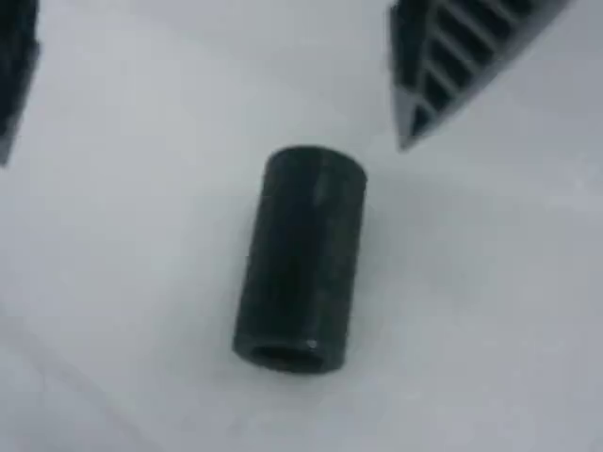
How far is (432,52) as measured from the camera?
71 millimetres

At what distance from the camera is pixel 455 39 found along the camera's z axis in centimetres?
6.9

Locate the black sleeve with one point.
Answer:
[299, 259]

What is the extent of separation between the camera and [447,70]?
72 mm

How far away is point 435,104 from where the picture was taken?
0.077m
